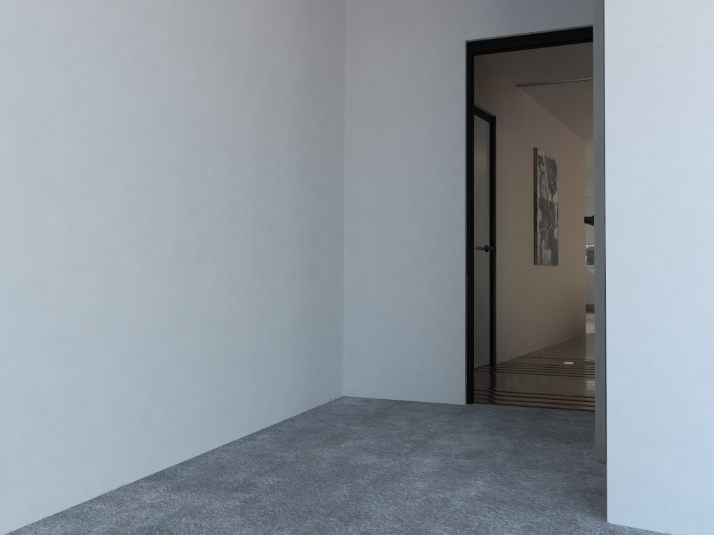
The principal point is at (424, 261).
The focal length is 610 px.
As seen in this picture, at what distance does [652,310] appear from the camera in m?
1.77

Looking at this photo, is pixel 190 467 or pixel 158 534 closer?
pixel 158 534

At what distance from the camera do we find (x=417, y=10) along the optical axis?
3.64 metres

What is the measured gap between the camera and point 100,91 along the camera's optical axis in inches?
80.2

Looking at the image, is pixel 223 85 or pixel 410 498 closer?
pixel 410 498

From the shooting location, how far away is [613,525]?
179 centimetres

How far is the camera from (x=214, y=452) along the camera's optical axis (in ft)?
8.28

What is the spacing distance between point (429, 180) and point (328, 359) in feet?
3.91

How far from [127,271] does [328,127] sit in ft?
5.61

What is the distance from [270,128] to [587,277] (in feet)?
36.6

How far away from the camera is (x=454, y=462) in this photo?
2.40 meters

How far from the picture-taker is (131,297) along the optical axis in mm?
2156

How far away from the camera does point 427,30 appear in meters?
3.62

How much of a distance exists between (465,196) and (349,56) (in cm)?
116

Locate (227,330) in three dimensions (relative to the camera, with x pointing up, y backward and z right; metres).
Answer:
(-0.30, -2.67, -0.86)

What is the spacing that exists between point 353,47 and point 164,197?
6.21 ft

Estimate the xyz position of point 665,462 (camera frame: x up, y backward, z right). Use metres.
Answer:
(-0.57, -1.74, 0.68)

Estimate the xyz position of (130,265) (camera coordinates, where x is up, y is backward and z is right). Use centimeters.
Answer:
(-1, -215, -103)

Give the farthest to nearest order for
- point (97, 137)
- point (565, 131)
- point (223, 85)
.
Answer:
point (565, 131) → point (223, 85) → point (97, 137)

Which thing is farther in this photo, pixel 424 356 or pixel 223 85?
pixel 424 356

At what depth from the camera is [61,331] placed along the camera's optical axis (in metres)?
1.89

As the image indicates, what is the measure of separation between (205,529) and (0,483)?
22.6 inches

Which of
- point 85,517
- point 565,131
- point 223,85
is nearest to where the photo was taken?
point 85,517
